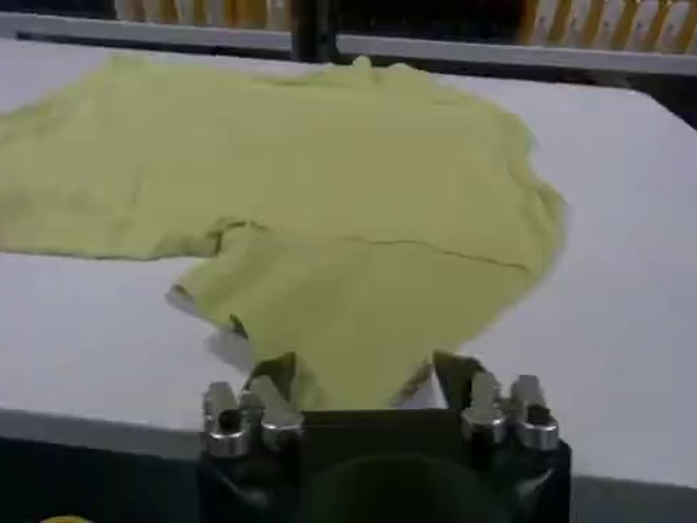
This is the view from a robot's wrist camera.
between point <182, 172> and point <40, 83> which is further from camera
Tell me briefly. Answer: Looks like point <40, 83>.
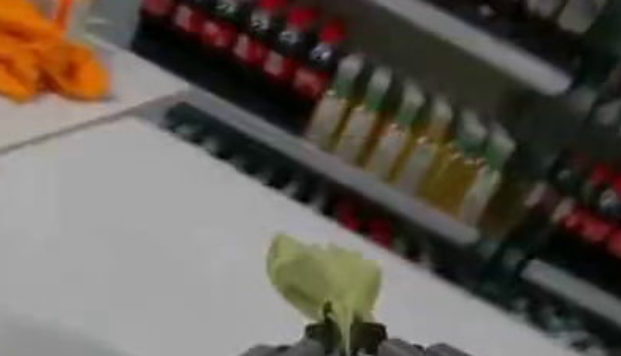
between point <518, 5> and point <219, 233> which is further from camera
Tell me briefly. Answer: Looks like point <518, 5>.
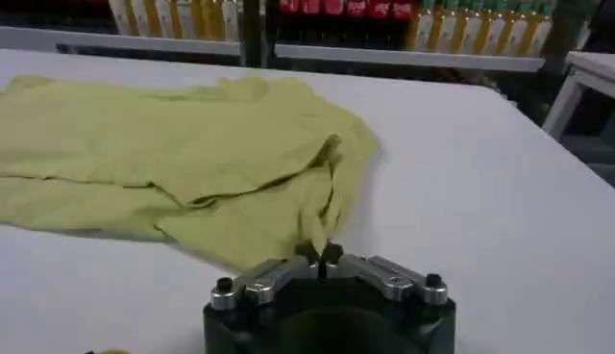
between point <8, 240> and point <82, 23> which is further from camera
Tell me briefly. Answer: Looks like point <82, 23>.
